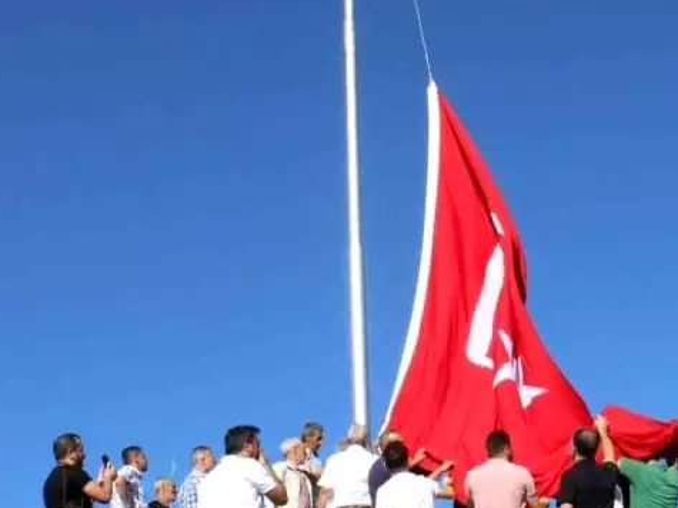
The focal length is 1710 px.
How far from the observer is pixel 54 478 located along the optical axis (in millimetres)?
12511

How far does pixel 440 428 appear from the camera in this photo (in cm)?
1795

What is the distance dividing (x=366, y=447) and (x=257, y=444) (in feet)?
8.01

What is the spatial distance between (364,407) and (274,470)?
2382mm

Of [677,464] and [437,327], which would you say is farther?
[437,327]

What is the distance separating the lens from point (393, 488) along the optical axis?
44.9ft

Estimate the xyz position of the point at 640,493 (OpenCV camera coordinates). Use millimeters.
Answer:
(2390, 1901, 13549)

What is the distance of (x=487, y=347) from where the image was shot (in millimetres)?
18571

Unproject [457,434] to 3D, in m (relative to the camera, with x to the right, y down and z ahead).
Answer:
(1.24, 1.88, 17.87)

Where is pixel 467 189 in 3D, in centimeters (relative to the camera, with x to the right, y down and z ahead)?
(152, -76, 2022)

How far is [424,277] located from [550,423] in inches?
87.8

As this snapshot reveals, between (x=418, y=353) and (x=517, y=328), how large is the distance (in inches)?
50.5

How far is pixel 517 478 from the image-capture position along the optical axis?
13386 mm

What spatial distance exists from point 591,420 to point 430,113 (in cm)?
449

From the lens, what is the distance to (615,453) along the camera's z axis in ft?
53.3

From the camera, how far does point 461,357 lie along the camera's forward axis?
18540mm

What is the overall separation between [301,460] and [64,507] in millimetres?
3881

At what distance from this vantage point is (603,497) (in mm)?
12717

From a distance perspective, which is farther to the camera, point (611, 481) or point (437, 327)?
point (437, 327)

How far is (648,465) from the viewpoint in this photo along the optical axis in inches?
539
